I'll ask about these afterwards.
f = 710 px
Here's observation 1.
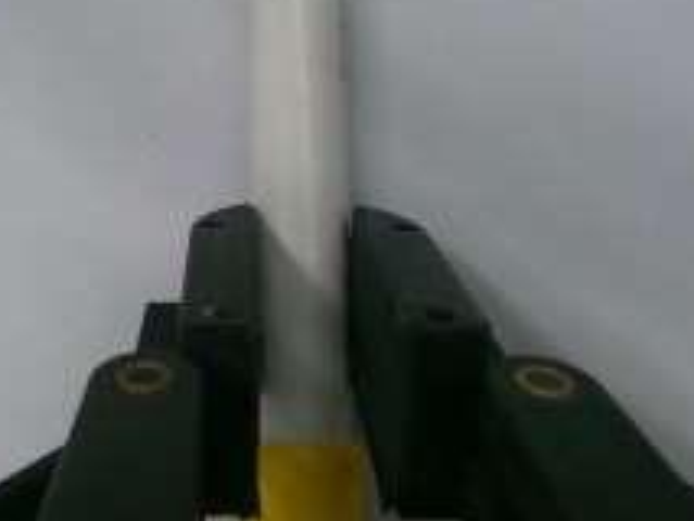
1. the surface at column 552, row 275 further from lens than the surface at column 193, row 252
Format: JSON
{"result": true}
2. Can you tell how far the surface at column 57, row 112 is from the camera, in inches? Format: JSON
{"result_in": 4.6}
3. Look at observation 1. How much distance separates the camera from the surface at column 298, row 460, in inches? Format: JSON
{"result_in": 3.3}
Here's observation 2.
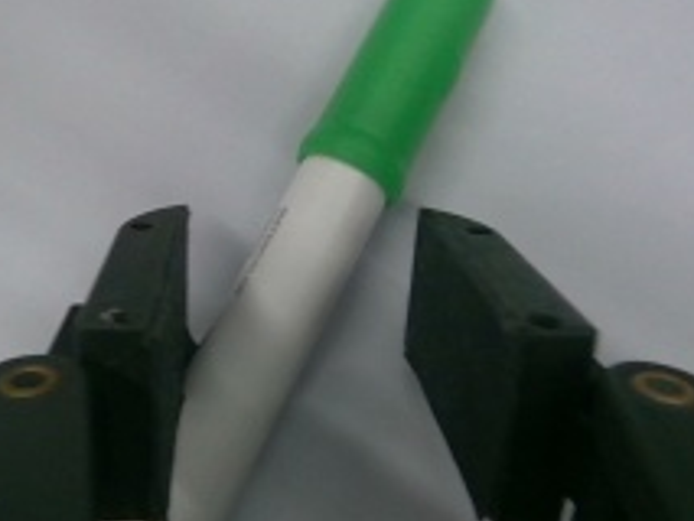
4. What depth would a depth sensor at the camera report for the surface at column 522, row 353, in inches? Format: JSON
{"result_in": 2.8}
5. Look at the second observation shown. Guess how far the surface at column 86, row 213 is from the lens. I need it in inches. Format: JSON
{"result_in": 4.5}
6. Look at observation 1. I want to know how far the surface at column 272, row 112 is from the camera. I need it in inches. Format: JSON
{"result_in": 3.6}
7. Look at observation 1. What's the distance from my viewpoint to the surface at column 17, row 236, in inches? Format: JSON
{"result_in": 4.4}
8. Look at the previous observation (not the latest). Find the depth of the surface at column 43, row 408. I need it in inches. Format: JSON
{"result_in": 4.3}
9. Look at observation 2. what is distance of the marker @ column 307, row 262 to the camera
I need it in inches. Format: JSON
{"result_in": 4.1}
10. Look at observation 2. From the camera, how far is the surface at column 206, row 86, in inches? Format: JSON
{"result_in": 4.8}
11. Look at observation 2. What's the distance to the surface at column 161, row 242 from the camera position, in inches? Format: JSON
{"result_in": 3.2}
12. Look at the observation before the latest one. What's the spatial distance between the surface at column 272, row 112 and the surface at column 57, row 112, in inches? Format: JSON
{"result_in": 1.9}
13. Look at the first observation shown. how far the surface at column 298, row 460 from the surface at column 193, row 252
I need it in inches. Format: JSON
{"result_in": 1.1}
